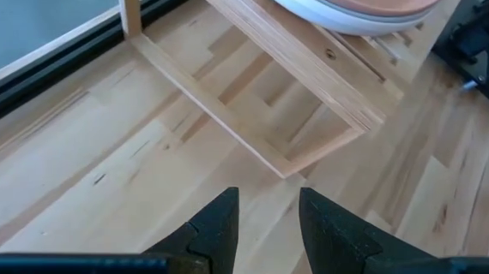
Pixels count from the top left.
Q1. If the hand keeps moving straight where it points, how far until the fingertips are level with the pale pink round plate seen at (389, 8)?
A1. 0.088 m

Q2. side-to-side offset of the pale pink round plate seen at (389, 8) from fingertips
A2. Right: 0.075 m

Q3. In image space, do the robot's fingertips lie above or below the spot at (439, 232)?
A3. Above

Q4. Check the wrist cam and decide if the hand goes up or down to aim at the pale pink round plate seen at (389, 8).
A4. Up

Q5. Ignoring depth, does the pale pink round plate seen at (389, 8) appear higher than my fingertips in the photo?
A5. Yes

